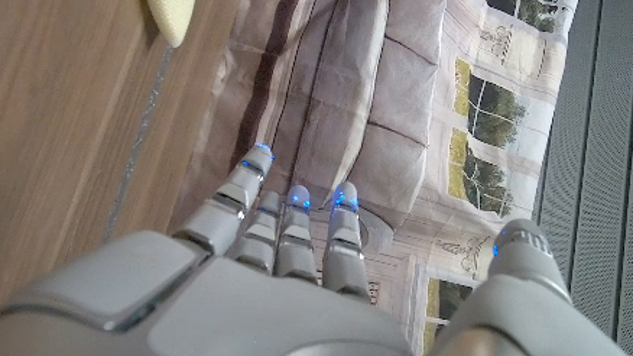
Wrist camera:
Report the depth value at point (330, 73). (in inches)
26.1 in, roughly.
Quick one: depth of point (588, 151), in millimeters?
1456 mm.
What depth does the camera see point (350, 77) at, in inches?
26.1 in, roughly.
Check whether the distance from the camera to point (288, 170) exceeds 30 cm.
Yes.
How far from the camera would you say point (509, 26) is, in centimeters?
It's roughly 86.9 cm from the lens.
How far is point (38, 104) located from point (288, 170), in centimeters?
About 42.8 cm, straight-line.
